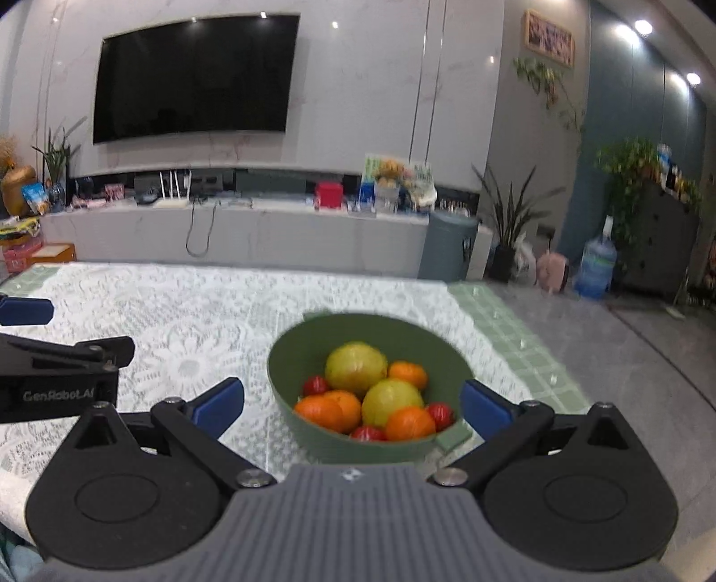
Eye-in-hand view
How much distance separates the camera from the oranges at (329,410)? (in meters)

0.29 m

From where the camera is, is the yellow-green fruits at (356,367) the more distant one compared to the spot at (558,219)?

No

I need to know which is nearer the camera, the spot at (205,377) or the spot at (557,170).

The spot at (205,377)

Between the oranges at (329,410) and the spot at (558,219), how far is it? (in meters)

2.39 m

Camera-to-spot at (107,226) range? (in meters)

1.48 m

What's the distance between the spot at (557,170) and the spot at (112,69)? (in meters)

2.88 m

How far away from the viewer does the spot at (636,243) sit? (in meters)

1.82 m

